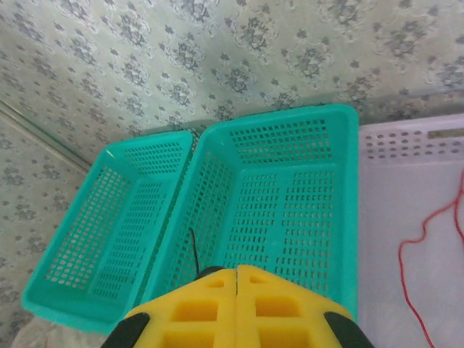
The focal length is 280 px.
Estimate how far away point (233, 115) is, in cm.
52.4
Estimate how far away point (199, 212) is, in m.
0.463
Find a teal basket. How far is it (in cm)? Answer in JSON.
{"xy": [89, 278], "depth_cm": 56.8}
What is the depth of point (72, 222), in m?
0.559
